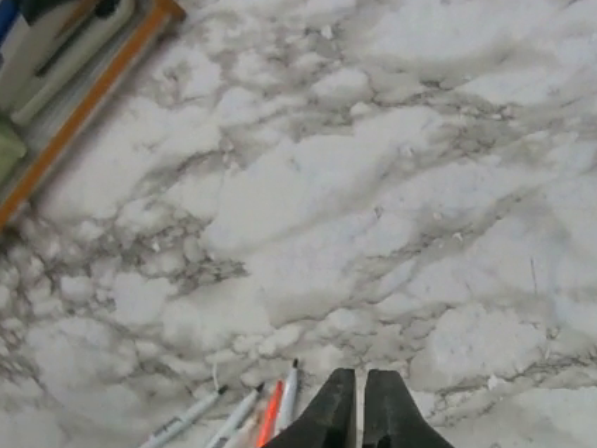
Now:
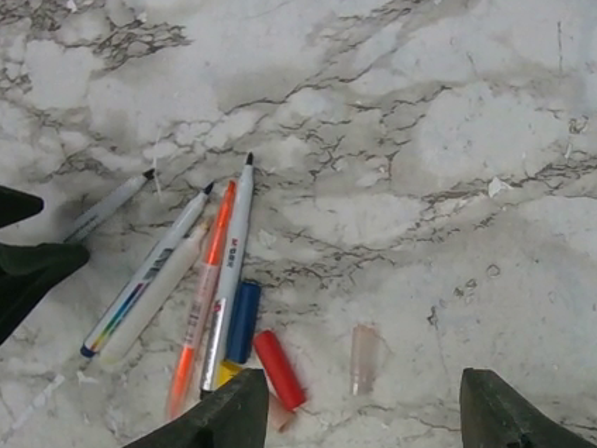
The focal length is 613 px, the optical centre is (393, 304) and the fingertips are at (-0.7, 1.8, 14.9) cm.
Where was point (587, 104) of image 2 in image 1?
[558, 318]
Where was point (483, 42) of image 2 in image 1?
[476, 274]
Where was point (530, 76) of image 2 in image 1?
[513, 298]
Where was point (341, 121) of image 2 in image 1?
[369, 333]
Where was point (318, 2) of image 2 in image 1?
[351, 245]
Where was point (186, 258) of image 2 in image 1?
[238, 445]
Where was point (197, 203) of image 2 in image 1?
[250, 399]
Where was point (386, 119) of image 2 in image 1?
[405, 331]
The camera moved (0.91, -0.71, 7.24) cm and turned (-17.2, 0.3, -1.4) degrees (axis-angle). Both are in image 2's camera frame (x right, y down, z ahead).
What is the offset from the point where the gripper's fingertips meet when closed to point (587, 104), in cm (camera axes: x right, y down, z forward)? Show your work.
Same point in image 1: (558, 318)
Lens distortion: small
Corrected for the turn = (558, 318) rotated by (17.2, -0.3, 1.4) degrees = (563, 134)
Shift in y = 134 - 104 = 30 px
Pixels from centre = 134 - 304 = -170 px
Depth = (focal length * move down - pixels from centre * move ahead) / shift = (613 * (-0.71) - (-170) * 7.24) / 30 = (-435.23 - (-1230.8)) / 30 = 795.57 / 30 = 26.5 cm
Right of the camera = (x - centre x) * depth / focal length = (587 - 393) * 26.5 / 613 = 8.4 cm
Down from the camera = (y - centre y) * depth / focal length = (104 - 304) * 26.5 / 613 = -8.6 cm
From the fingertips = (right, down, depth) - fingertips = (8.4, -8.6, 26.5) - (-0.7, 1.8, 14.9) = (9.1, -10.4, 11.6) cm
Between the fingers? no
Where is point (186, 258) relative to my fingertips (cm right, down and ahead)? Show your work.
Same point in image 1: (238, 445)
Lens distortion: small
Corrected for the turn = (238, 445) rotated by (17.2, -0.3, 1.4) degrees = (237, 255)
Shift in x = 237 - 186 = 51 px
Pixels from centre = 237 - 393 = -156 px
Depth = (focal length * move right - pixels from centre * move ahead) / shift = (613 * 0.91 - (-156) * 7.24) / 51 = (557.83 - (-1129.44)) / 51 = 1687.27 / 51 = 33.1 cm
Right of the camera = (x - centre x) * depth / focal length = (186 - 393) * 33.1 / 613 = -11.2 cm
Down from the camera = (y - centre y) * depth / focal length = (258 - 304) * 33.1 / 613 = -2.5 cm
From the fingertips = (right, down, depth) - fingertips = (-11.2, -2.5, 33.1) - (-0.7, 1.8, 14.9) = (-10.5, -4.3, 18.2) cm
Between the fingers? no
